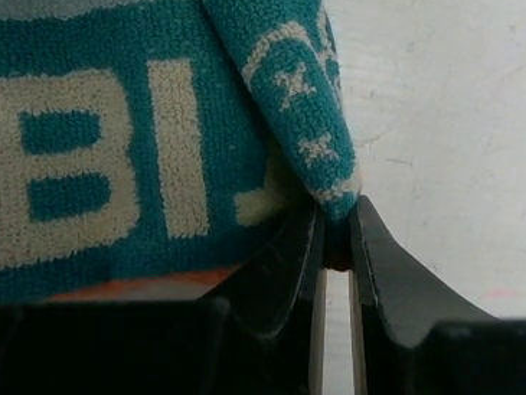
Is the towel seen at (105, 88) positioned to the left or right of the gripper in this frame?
left
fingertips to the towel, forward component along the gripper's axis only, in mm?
approximately 14mm
